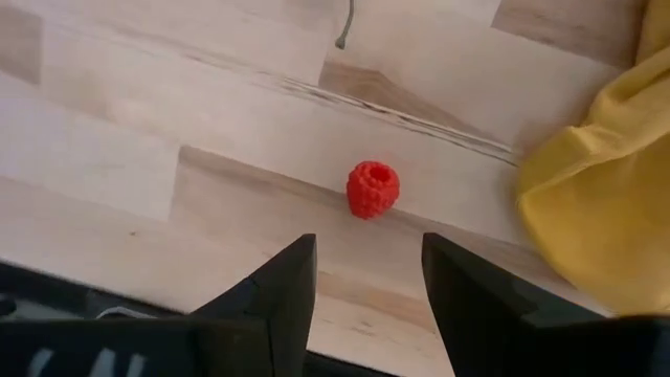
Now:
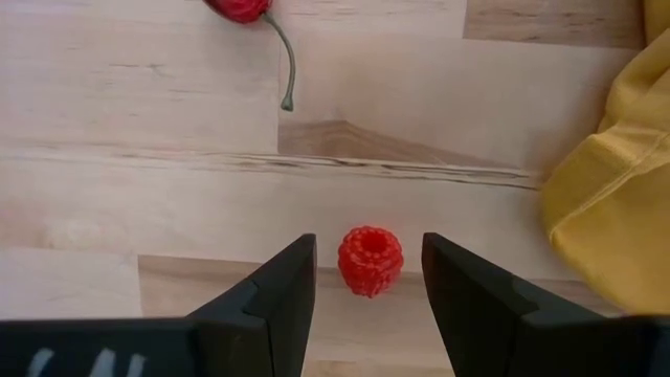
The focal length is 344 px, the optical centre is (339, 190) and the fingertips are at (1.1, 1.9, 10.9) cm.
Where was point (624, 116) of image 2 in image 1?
[600, 119]
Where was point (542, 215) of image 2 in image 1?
[515, 187]
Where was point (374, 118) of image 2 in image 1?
[403, 75]
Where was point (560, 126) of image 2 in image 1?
[549, 118]
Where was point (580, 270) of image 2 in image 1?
[534, 235]
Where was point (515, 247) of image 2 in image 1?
[488, 211]
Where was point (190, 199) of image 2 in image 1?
[236, 107]
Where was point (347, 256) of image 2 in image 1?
[356, 178]
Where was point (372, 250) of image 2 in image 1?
[377, 178]
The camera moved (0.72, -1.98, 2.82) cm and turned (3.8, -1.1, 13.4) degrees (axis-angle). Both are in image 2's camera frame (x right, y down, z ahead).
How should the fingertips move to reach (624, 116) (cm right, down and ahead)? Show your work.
In image 1: (600, 119)
Lens distortion: small
Without the rotation = (600, 119) rotated by (-3.8, 1.1, -13.4) degrees = (585, 83)
Shift in x = 585 - 624 = -39 px
Pixels from centre = 585 - 339 = 246 px
Depth = (focal length * move right - pixels from centre * move ahead) / shift = (344 * 0.72 - 246 * 2.82) / (-39) = (247.68 - 693.72) / (-39) = -446.04 / (-39) = 11.4 cm
Right of the camera ≈ 9.6 cm
Down from the camera ≈ -2.5 cm
Offset = (right, down, depth) - fingertips = (9.6, -2.5, 11.4) - (1.1, 1.9, 10.9) = (8.5, -4.4, 0.5) cm
Would the fingertips close on that exact spot? no
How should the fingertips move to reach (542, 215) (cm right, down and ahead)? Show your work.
In image 1: (515, 187)
Lens distortion: small
Without the rotation = (515, 187) rotated by (-3.8, 1.1, -13.4) degrees = (520, 168)
Shift in y = 168 - 215 = -47 px
Pixels from centre = 168 - 190 = -22 px
Depth = (focal length * move down - pixels from centre * move ahead) / shift = (344 * (-1.98) - (-22) * 2.82) / (-47) = (-681.12 - (-62.04)) / (-47) = -619.08 / (-47) = 13.2 cm
Right of the camera = (x - centre x) * depth / focal length = (542 - 339) * 13.2 / 344 = 7.8 cm
Down from the camera = (y - centre y) * depth / focal length = (215 - 190) * 13.2 / 344 = 1.0 cm
Offset = (right, down, depth) - fingertips = (7.8, 1.0, 13.2) - (1.1, 1.9, 10.9) = (6.7, -0.9, 2.3) cm
Would the fingertips close on that exact spot? no
